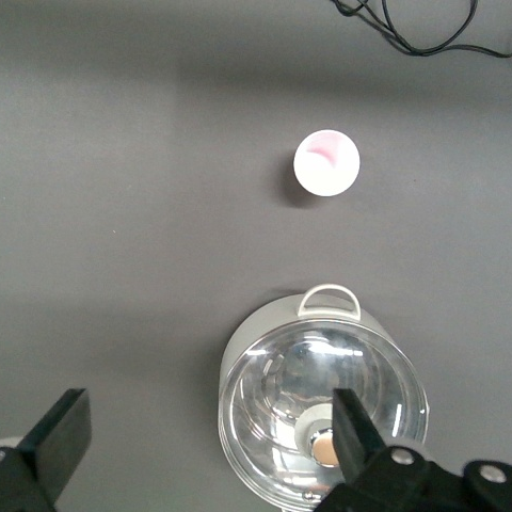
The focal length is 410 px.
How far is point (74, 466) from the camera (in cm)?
13.5
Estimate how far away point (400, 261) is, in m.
0.58
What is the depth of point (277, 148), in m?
0.56
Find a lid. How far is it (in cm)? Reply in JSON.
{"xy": [275, 397], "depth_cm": 57.4}
